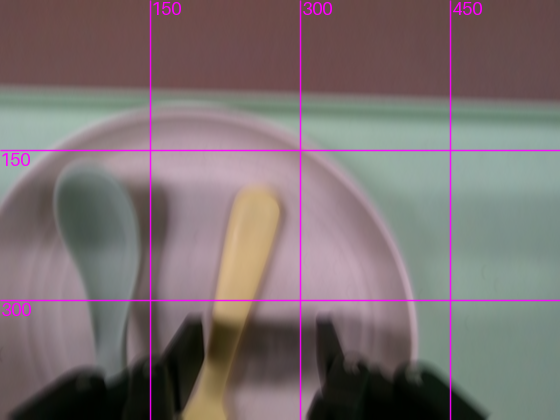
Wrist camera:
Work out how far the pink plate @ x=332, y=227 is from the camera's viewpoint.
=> Depth: 0.163m.
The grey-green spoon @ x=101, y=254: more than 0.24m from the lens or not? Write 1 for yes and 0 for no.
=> 0
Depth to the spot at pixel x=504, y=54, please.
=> It's about 0.161m away.
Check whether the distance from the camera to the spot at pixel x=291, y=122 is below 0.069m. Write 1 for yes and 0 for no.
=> 0
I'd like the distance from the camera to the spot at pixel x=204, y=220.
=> About 0.167m from the camera.
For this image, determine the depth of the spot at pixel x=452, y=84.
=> The spot at pixel x=452, y=84 sits about 0.163m away.
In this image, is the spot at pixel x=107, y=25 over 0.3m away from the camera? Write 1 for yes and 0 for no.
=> 0
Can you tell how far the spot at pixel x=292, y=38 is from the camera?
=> About 0.166m.
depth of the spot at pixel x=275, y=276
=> The depth is 0.166m.
